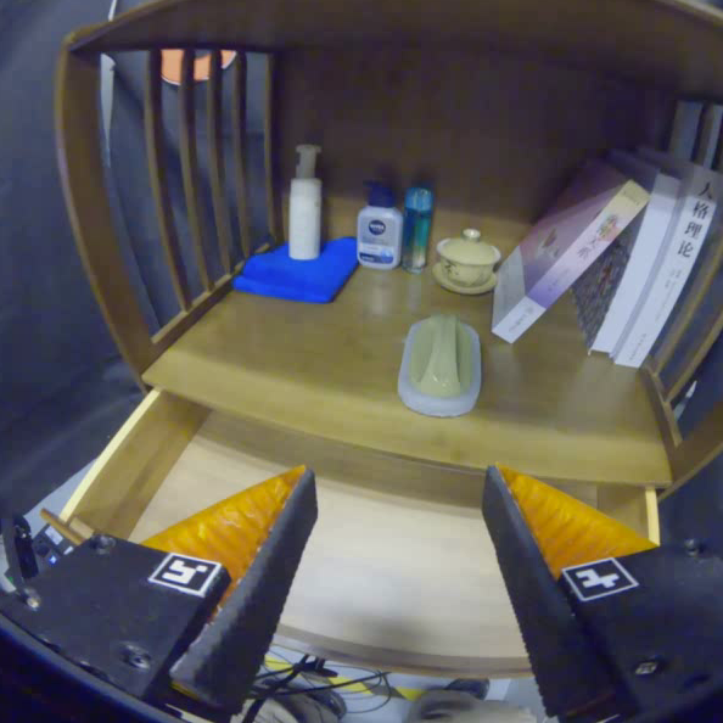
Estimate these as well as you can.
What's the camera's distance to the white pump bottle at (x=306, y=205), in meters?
0.505 meters
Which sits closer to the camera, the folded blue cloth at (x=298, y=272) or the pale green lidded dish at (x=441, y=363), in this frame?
The pale green lidded dish
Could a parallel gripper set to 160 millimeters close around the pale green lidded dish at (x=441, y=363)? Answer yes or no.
Yes
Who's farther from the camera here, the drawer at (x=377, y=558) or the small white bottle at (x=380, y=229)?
The small white bottle
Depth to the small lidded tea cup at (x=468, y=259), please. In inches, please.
18.8 inches
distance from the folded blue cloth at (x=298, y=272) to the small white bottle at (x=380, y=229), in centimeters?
12.6 centimeters
